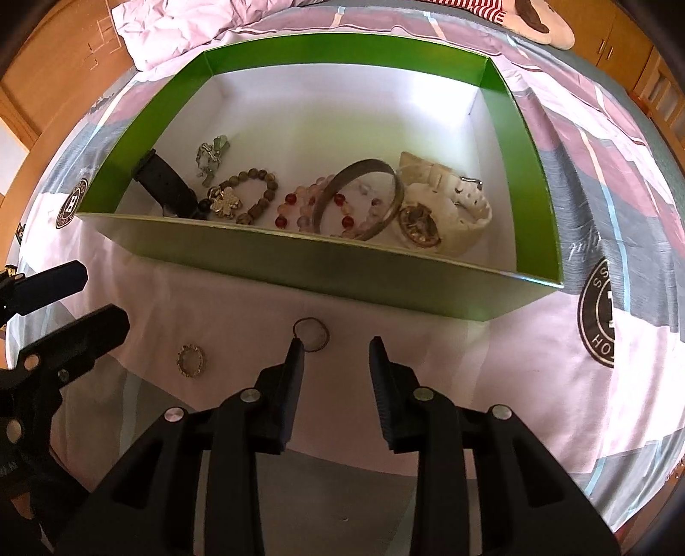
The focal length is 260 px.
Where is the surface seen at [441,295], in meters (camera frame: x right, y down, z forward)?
(0.047, 0.007, 0.112)

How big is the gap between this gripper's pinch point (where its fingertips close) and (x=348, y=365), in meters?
0.015

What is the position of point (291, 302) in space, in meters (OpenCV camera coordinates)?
(-0.027, 0.013, 0.152)

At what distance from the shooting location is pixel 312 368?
0.459 ft

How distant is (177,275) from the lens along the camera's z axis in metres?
0.162

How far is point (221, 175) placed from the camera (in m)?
0.191

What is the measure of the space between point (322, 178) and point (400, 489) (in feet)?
0.667

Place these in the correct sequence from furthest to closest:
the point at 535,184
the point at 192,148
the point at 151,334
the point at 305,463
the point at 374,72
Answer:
1. the point at 192,148
2. the point at 374,72
3. the point at 151,334
4. the point at 305,463
5. the point at 535,184

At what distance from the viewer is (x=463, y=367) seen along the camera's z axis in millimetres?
133

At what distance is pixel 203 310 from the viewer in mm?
154

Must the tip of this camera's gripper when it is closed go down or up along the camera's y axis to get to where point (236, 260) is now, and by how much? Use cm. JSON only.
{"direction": "up", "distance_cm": 4.6}

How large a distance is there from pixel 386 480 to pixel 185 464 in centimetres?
11.5

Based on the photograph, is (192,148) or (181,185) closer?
(181,185)

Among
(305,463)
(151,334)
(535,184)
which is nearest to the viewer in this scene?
(535,184)

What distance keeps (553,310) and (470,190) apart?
0.104 meters

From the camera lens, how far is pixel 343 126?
198mm

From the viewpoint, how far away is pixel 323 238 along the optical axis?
0.279ft

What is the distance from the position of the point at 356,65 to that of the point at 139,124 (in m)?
0.193

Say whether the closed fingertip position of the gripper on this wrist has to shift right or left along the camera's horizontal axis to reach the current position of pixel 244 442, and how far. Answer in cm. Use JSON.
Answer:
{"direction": "left", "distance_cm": 2.6}

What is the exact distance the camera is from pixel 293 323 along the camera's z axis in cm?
14.8

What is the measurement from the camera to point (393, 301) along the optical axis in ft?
0.444

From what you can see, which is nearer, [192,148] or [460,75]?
[460,75]

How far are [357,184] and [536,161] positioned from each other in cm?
11.9

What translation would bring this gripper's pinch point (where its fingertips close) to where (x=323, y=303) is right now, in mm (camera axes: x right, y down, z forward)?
(-9, -23, 21)

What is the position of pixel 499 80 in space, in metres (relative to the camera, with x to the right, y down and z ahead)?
(0.119, -0.146, 0.123)

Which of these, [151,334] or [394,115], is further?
[394,115]

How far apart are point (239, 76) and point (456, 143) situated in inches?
8.86
